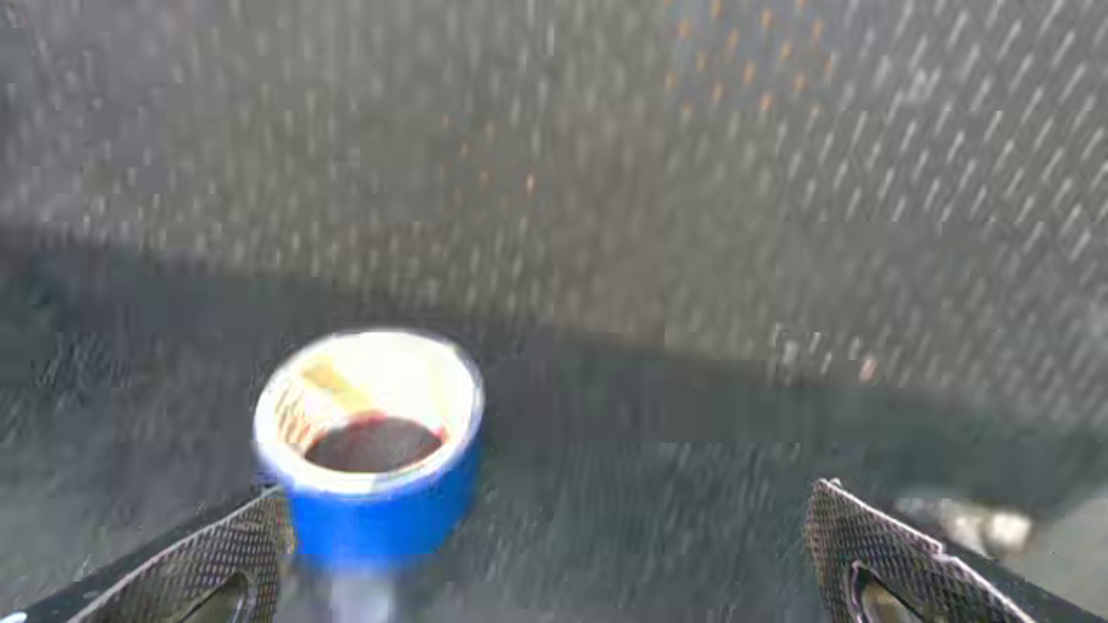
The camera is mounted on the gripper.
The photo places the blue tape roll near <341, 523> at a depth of 8in.
